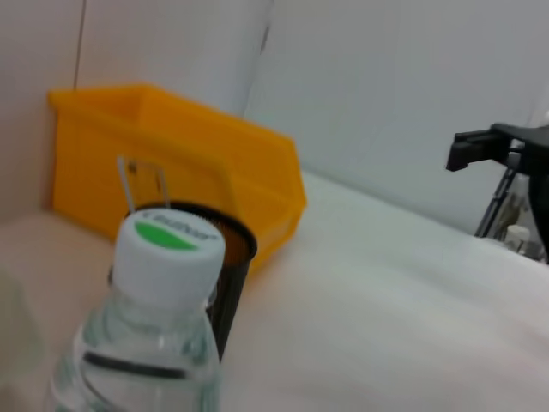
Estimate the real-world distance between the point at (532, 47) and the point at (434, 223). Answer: 26.5 centimeters.
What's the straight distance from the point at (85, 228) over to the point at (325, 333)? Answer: 24.3 centimeters.
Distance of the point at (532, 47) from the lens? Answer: 68.5 centimeters.
